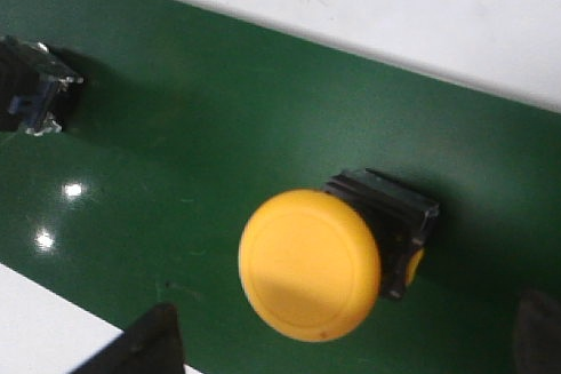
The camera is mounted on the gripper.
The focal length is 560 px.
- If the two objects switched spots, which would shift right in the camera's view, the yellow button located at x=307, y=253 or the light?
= the light
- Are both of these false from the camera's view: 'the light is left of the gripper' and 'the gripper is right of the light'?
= no
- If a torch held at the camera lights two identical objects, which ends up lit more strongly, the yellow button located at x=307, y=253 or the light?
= the yellow button
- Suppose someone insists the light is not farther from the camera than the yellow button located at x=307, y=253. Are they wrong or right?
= wrong
